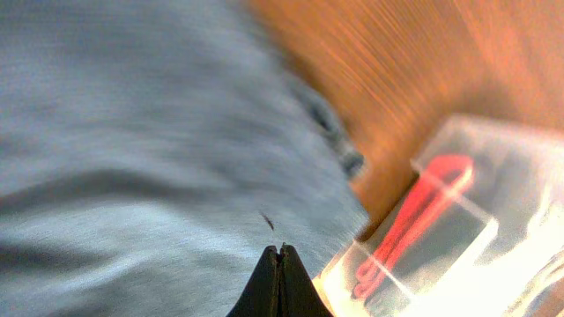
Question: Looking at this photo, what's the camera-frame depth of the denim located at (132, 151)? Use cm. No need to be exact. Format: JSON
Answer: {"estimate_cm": 16}

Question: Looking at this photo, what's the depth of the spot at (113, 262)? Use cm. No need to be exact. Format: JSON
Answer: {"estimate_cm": 18}

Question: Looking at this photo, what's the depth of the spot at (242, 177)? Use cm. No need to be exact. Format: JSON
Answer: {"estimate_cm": 20}

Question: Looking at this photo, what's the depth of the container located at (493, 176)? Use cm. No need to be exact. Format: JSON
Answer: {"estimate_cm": 25}

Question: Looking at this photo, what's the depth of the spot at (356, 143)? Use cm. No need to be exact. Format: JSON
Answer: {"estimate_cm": 26}

